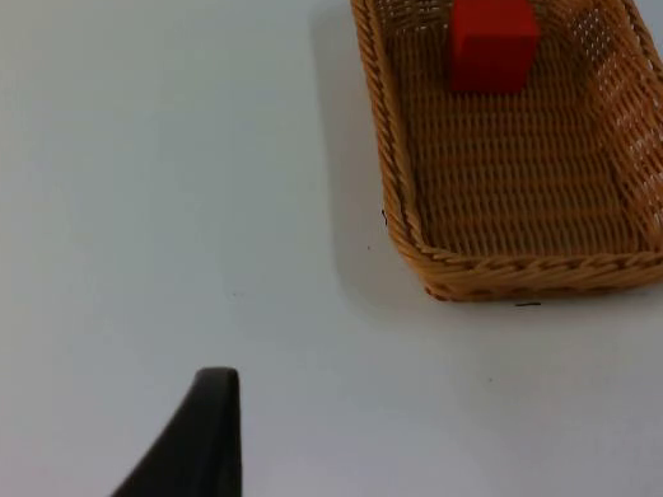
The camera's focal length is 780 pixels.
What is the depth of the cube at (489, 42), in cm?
48.8
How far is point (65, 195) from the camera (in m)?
0.521
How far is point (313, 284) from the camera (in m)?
0.469
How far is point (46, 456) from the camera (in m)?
0.407
